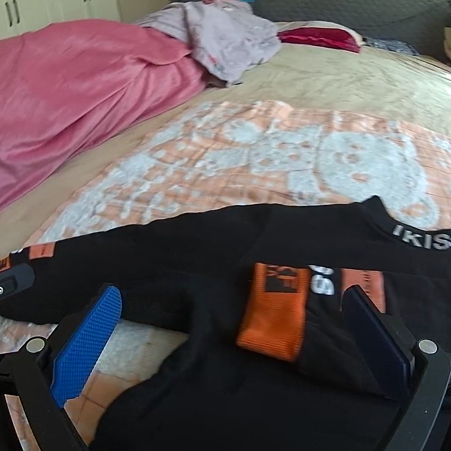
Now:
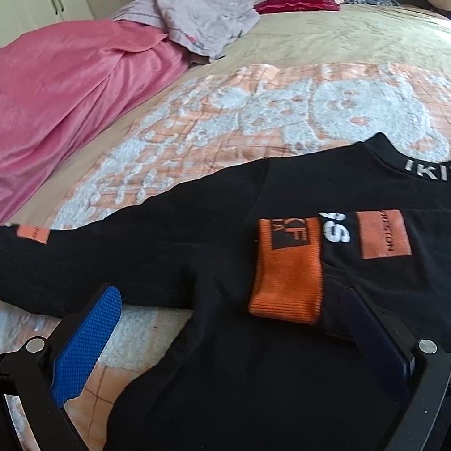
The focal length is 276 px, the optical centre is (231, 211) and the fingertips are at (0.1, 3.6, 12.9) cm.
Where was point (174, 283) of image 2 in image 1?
[170, 307]
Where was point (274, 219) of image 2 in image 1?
[269, 265]
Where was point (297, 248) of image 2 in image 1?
[286, 294]
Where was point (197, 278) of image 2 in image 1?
[194, 306]
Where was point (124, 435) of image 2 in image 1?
[112, 436]
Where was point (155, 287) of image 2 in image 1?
[151, 307]
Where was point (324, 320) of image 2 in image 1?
[300, 360]
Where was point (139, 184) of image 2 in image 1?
[145, 203]
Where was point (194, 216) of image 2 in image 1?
[195, 248]
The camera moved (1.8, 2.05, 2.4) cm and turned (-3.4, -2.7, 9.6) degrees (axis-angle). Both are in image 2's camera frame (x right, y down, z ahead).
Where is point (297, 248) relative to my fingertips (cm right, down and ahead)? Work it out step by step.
In image 1: (286, 294)
Lens distortion: too large to triangulate
Depth ≈ 20.5 cm
Right of the camera = (x - centre x) * depth / focal length = (297 - 231) * 20.5 / 276 = 4.9 cm
Down from the camera = (y - centre y) * depth / focal length = (248 - 211) * 20.5 / 276 = 2.7 cm
Offset = (right, down, depth) - fingertips = (4.9, 2.7, 20.5) - (0.1, 3.6, 12.9) = (4.8, -0.9, 7.6) cm
Between the fingers? no
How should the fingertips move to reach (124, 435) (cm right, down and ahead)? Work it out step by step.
In image 1: (112, 436)
Lens distortion: too large to triangulate
Depth ≈ 12.6 cm
Right of the camera ≈ -7.1 cm
Down from the camera ≈ 14.9 cm
Offset = (right, down, depth) - fingertips = (-7.1, 14.9, 12.6) - (0.1, 3.6, 12.9) = (-7.2, 11.3, -0.3) cm
Between the fingers? no
